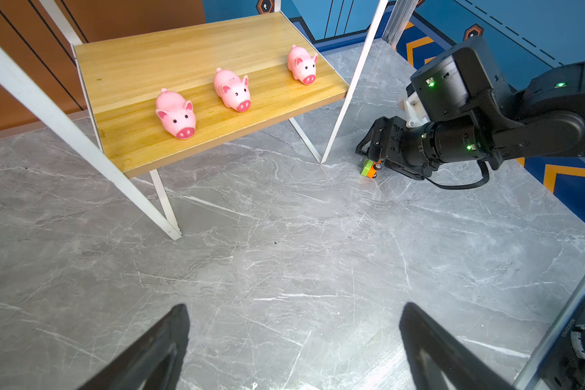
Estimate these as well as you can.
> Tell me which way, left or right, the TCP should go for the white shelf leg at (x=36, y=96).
left
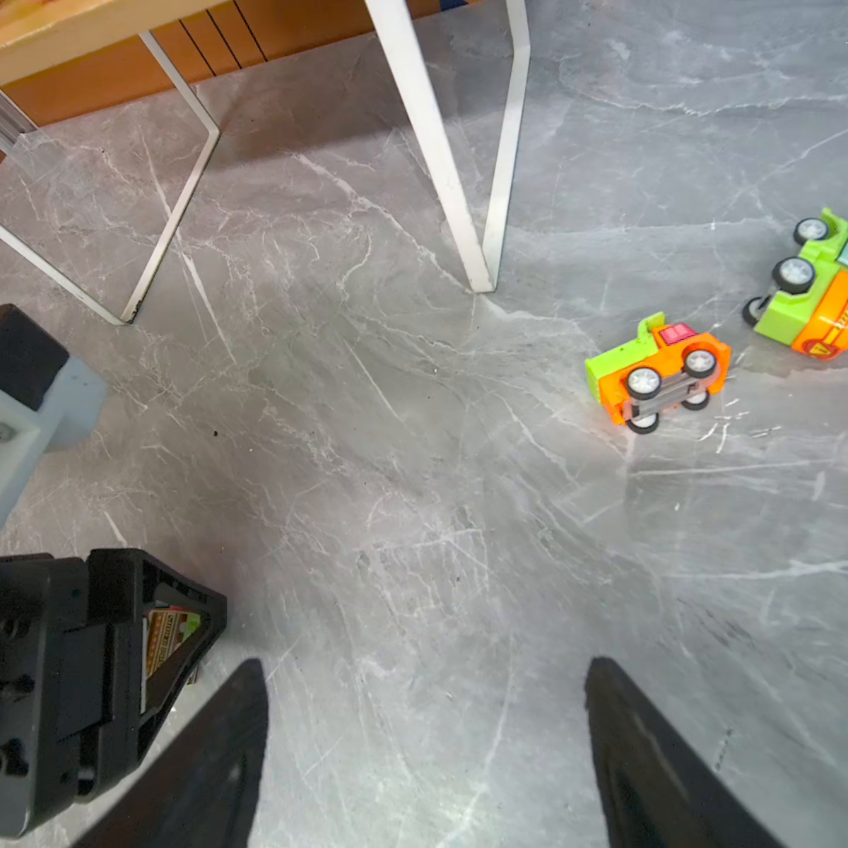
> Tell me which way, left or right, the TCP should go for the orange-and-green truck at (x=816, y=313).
right
